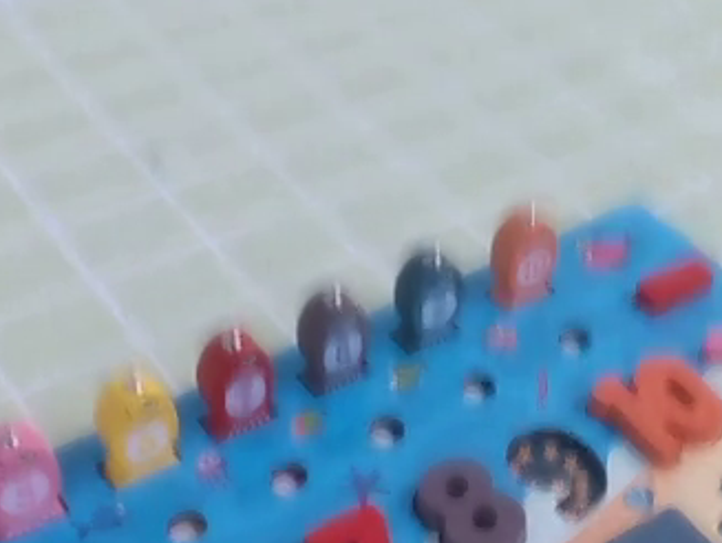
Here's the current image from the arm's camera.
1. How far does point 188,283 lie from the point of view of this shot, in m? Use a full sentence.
The range from the camera to point 188,283 is 0.52 metres.
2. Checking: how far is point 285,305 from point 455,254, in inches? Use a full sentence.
The distance separating point 285,305 and point 455,254 is roughly 3 inches.
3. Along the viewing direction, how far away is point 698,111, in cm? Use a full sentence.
Point 698,111 lies at roughly 61 centimetres from the camera.
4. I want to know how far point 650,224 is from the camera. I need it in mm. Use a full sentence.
In camera coordinates, point 650,224 has a depth of 544 millimetres.
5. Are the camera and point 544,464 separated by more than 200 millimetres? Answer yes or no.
yes
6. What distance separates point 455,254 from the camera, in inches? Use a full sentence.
Point 455,254 lies at roughly 21 inches from the camera.
